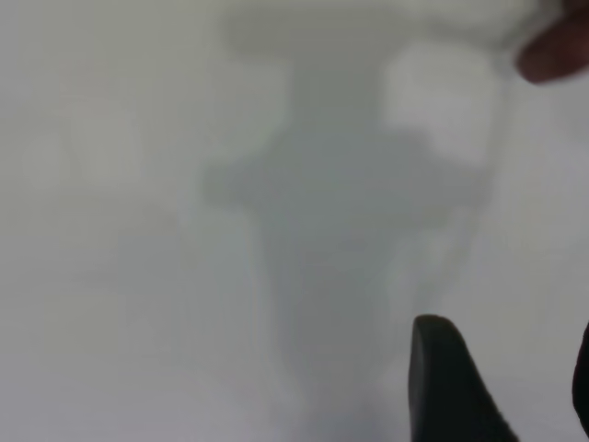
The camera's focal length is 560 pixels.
**How distant is the spot at pixel 517,297 from the spot at pixel 190,26?
a) 253 mm
b) 116 mm
c) 549 mm
d) 53 mm**
a

**Quick one: depth of the spot at pixel 184,409?
a) 229 mm
b) 663 mm
c) 390 mm**
c

**So is the spot at pixel 225,384 further from the camera than 890 mm, would you say?
a) No
b) Yes**
a

**Work out how far the spot at pixel 460,426 is from the camera's viewpoint.
a) 81 mm
b) 145 mm**
a

**Could you estimate how far the spot at pixel 213,18 is from the camera?
a) 69 mm
b) 325 mm
c) 32 mm
d) 149 mm**
b

